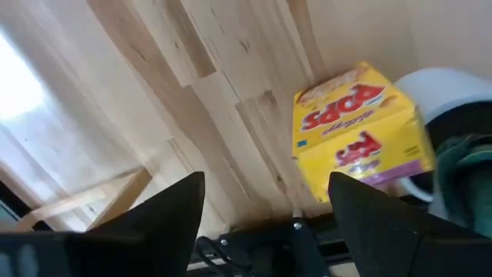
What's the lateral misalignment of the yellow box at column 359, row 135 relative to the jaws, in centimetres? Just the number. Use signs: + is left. -5.3
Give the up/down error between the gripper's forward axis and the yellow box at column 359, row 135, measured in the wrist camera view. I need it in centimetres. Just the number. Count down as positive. -1.0
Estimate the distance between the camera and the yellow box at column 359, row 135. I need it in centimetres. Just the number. 14.1
